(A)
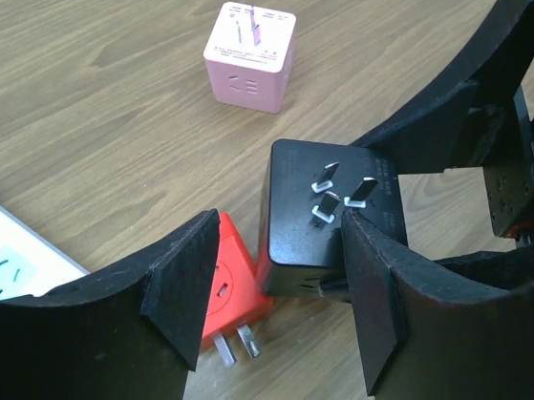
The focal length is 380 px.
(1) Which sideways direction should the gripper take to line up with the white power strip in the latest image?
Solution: Left.
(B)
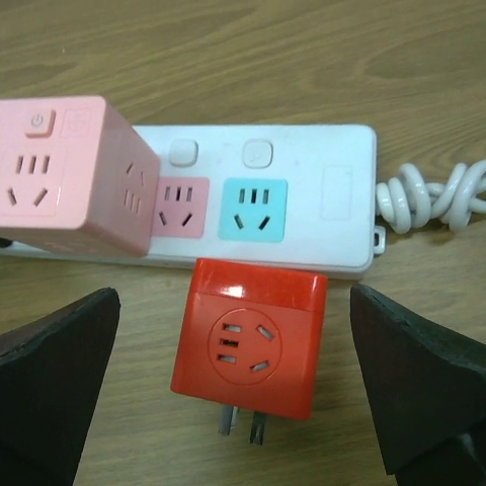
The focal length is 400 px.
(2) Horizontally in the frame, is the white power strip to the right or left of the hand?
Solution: Right.
